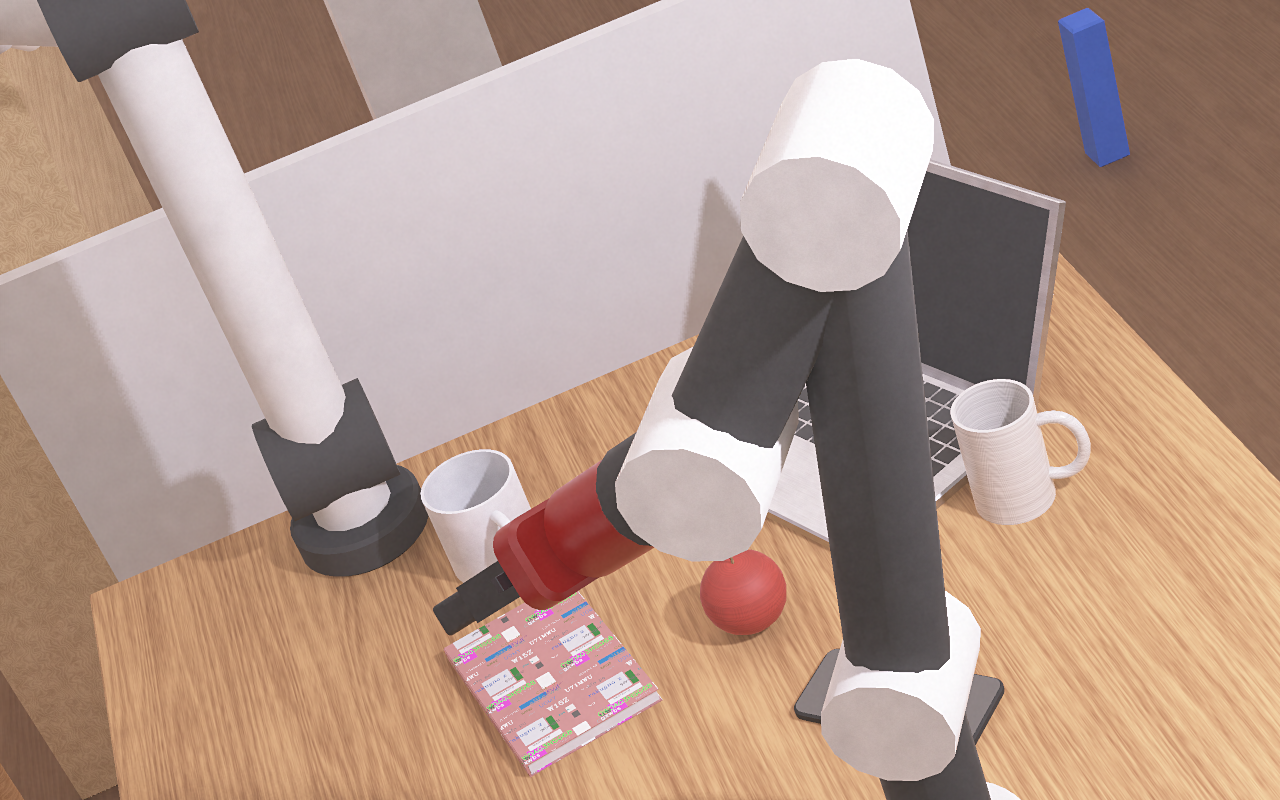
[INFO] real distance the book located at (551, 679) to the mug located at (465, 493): 0.24m
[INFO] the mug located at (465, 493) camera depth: 2.01m
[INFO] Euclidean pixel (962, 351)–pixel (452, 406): 0.63m
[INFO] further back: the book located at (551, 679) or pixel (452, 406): Pixel (452, 406)
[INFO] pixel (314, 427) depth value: 1.98m
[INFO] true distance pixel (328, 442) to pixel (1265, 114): 2.05m
